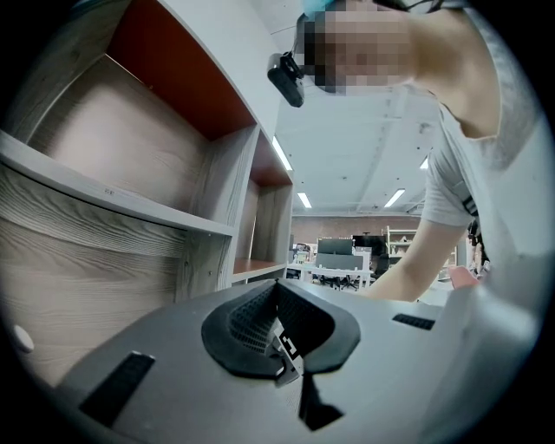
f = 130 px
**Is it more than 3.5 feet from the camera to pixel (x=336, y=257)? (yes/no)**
yes

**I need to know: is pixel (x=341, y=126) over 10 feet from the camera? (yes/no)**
no

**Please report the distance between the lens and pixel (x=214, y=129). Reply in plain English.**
Depth: 0.8 feet.

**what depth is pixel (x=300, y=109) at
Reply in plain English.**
5.2 feet.

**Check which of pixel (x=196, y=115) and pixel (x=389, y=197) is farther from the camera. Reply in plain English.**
Pixel (x=389, y=197).

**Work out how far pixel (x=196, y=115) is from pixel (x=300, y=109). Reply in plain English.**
Roughly 6.8 feet in a straight line.

